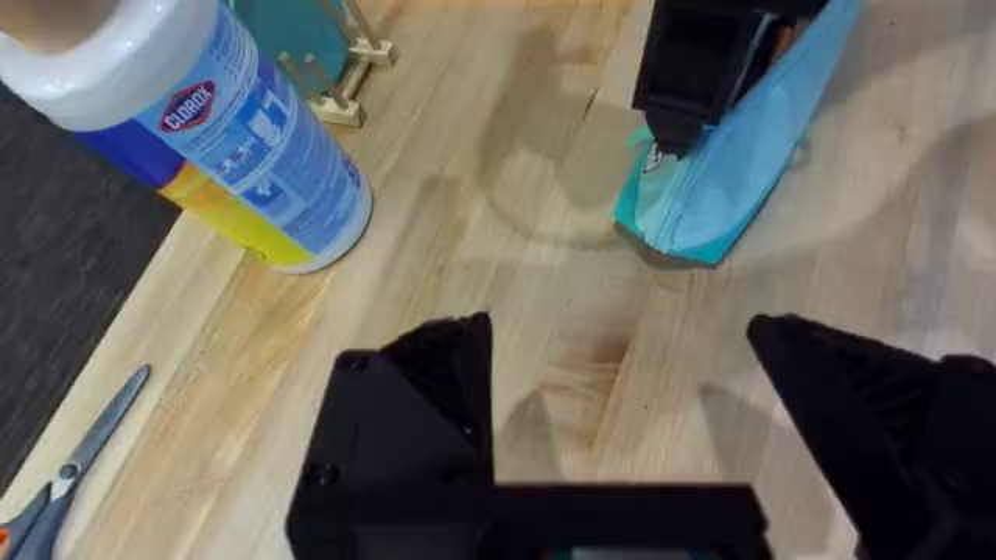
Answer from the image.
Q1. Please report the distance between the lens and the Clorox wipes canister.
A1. 0.282 meters

